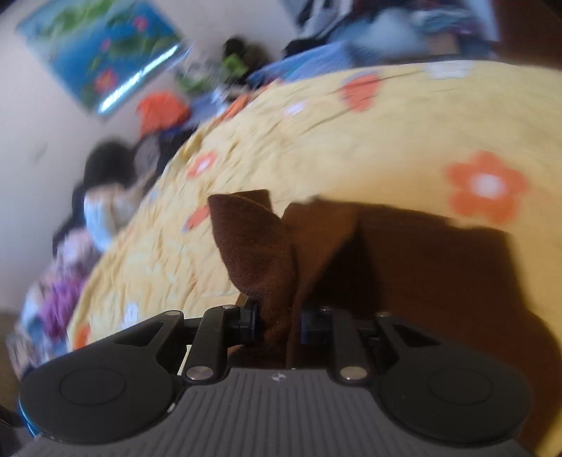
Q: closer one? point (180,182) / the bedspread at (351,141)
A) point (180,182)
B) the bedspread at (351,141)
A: B
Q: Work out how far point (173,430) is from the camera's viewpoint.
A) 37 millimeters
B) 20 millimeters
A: A
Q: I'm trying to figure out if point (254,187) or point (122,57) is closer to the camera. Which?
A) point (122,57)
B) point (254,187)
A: B
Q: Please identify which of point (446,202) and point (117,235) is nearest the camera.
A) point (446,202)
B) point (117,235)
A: A
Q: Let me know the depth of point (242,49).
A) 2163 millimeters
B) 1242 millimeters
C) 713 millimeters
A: A
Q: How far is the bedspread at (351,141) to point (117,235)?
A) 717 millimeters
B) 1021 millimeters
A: A
